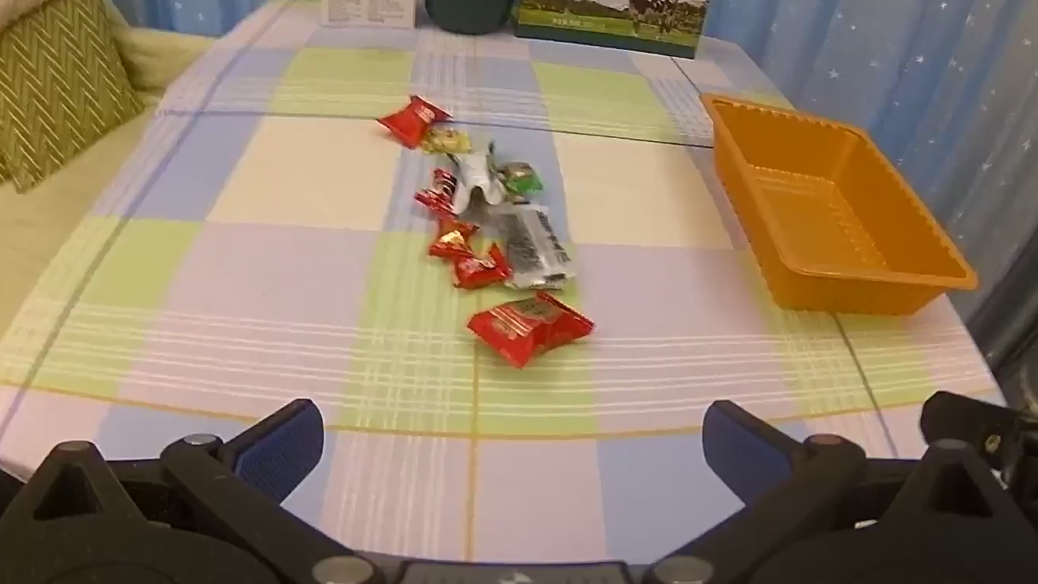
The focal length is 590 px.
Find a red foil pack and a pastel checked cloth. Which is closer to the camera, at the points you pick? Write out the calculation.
Red foil pack: pixel (526, 327), depth ≈ 34.3 cm
Pastel checked cloth: pixel (249, 267), depth ≈ 39.1 cm
Comparison: 34.3 < 39.1
Answer: red foil pack
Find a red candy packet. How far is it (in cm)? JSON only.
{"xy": [409, 123], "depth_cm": 53.2}
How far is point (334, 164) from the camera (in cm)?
49.7
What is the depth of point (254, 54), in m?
0.648
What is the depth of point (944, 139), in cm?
98.5
